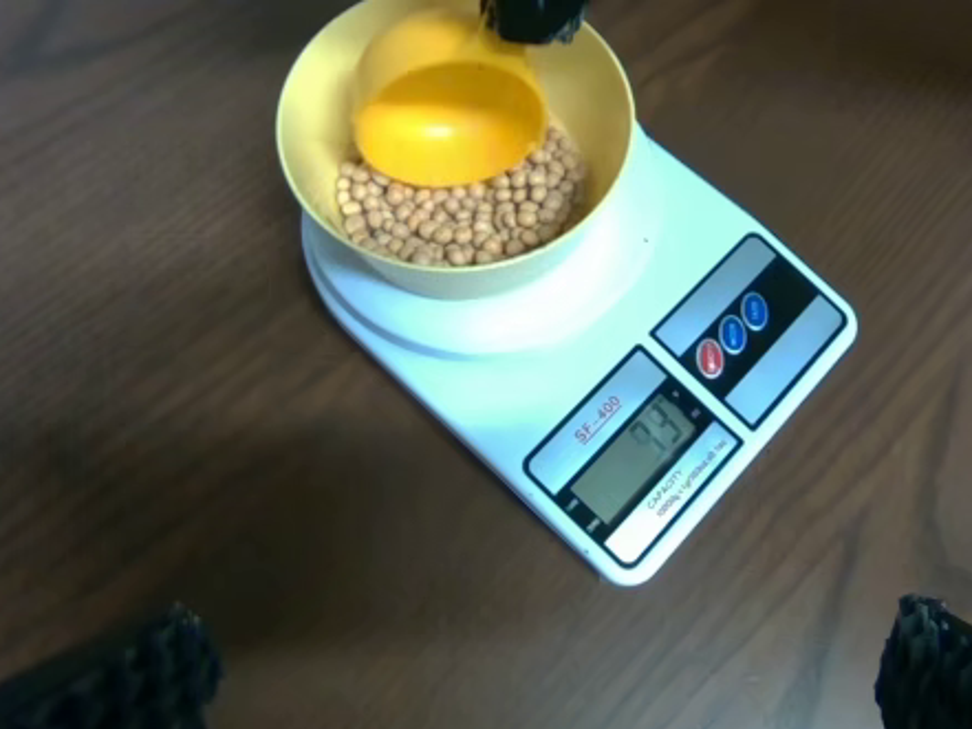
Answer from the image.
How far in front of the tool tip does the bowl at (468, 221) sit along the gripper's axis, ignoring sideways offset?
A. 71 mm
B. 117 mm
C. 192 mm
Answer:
C.
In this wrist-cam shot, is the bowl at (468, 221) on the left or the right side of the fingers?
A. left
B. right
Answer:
A.
